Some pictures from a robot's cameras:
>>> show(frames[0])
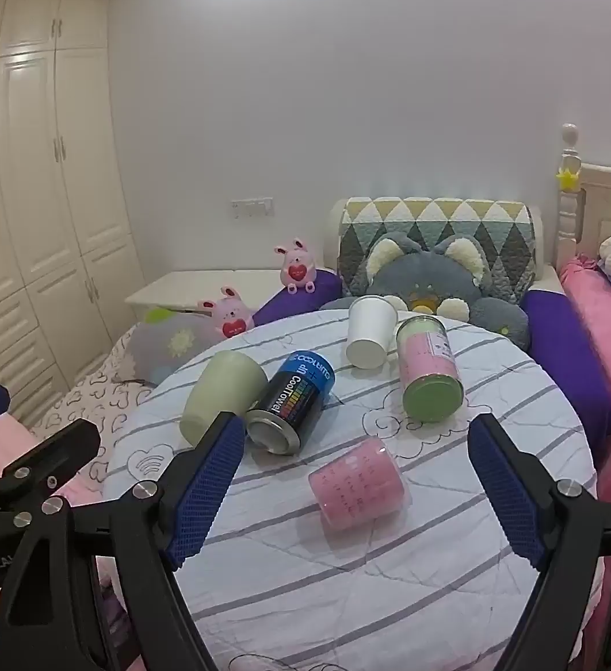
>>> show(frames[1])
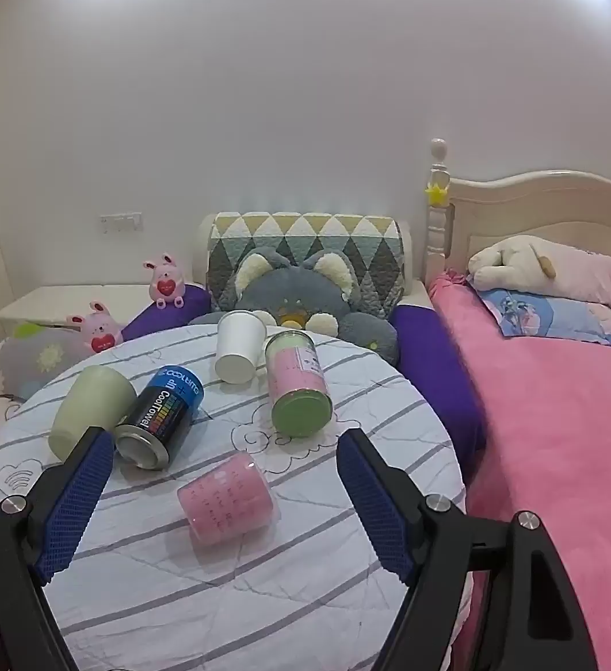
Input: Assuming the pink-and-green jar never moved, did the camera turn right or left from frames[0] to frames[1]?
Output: Right.
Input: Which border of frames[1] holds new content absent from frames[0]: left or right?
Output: Right.
